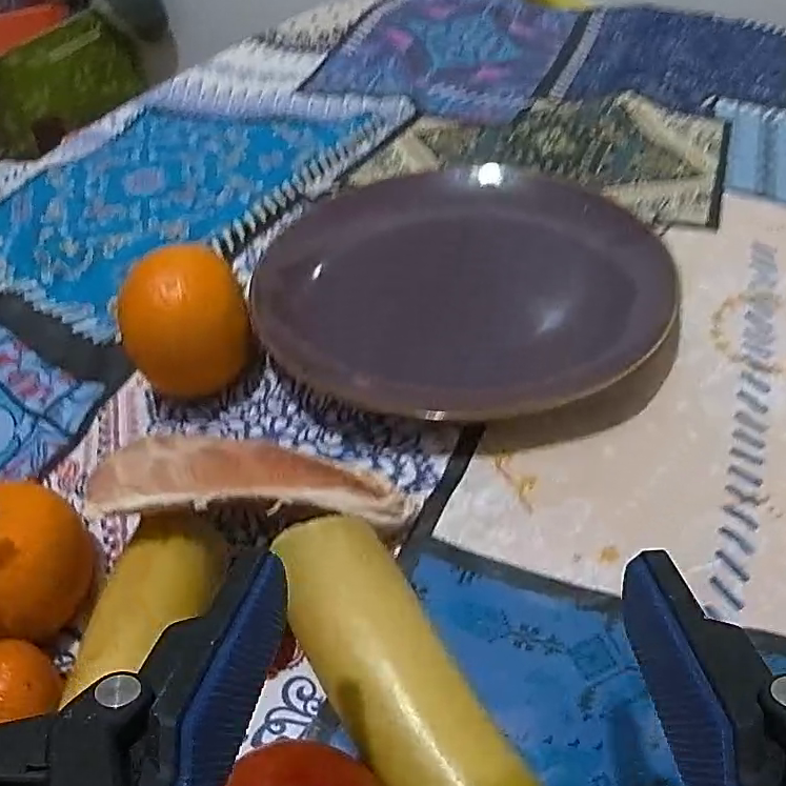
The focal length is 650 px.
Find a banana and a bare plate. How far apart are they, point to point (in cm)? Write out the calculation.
Banana: at (411, 680), depth ≈ 15.8 cm
Bare plate: at (463, 293), depth ≈ 29.7 cm
Gap across the image ≈ 12.4 cm
Depth gap = 29.7 − 15.8 = 13.9 cm
Distance = √(gap across the image² + depth gap²) = √(12.4² + 13.9²) = 18.6 cm
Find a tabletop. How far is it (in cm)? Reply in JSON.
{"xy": [785, 361], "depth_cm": 25.9}
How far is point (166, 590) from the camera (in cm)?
17.6
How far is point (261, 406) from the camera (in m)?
0.267
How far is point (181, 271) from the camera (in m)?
0.245
